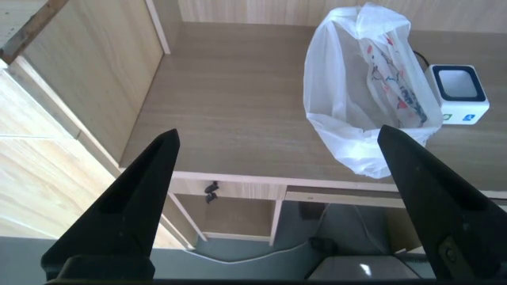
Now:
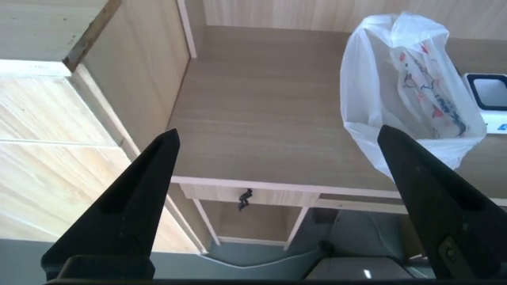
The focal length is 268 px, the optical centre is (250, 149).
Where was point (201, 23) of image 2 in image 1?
[176, 19]
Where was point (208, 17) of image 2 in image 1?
[183, 13]
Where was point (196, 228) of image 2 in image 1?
[178, 223]
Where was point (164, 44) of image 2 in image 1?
[129, 40]
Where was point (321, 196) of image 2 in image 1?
[288, 189]
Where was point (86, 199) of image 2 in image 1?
[58, 193]
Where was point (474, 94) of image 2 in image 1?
[439, 85]
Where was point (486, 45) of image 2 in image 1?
[460, 37]
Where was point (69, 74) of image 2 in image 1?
[6, 66]
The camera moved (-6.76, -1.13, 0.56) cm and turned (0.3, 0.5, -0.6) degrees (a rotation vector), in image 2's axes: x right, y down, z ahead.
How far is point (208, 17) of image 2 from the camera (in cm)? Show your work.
Same point in image 1: (183, 13)
Lens distortion: small
Corrected for the turn = (183, 13) rotated by (-0.3, -0.5, 0.6) degrees = (182, 14)
Parallax in x = 182 - 208 = -26 px
Pixels from centre = 182 - 250 = -68 px
Depth = (focal length × move right - pixels from centre × move ahead) / parallax = (268 × (-6.76) - (-68) × 0.56) / (-26) = (-1811.68 - (-38.08)) / (-26) = -1773.6 / (-26) = 68.2 cm
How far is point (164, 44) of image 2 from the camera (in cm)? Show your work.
Same point in image 1: (129, 40)
Lens distortion: small
Corrected for the turn = (129, 40) rotated by (-0.3, -0.5, 0.6) degrees = (128, 40)
Parallax in x = 128 - 164 = -36 px
Pixels from centre = 128 - 250 = -122 px
Depth = (focal length × move right - pixels from centre × move ahead) / parallax = (268 × (-6.76) - (-122) × 0.56) / (-36) = (-1811.68 - (-68.32)) / (-36) = -1743.36 / (-36) = 48.4 cm
